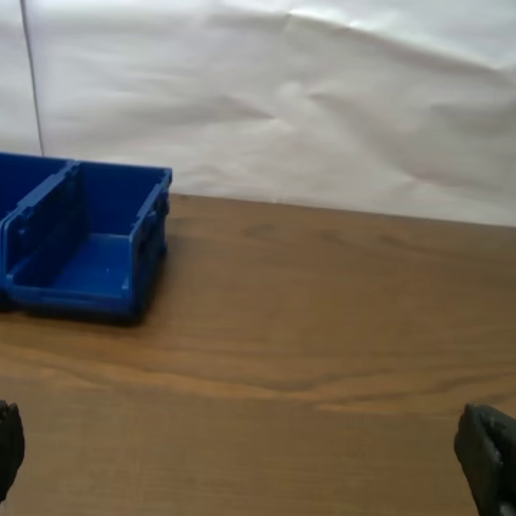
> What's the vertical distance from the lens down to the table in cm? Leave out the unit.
24.3
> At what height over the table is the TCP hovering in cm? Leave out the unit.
16.7
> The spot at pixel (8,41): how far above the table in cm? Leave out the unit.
16.8
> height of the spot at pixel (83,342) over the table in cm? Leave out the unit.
0.0
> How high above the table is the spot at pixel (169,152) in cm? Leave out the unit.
5.7
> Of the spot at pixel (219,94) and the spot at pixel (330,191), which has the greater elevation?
spot at pixel (219,94)
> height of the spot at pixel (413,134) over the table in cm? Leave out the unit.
10.8
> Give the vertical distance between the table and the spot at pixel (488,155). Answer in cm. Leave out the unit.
9.2
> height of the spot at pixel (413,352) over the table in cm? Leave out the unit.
0.0
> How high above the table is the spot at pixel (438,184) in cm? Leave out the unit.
5.0
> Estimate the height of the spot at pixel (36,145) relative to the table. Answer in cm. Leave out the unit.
5.0
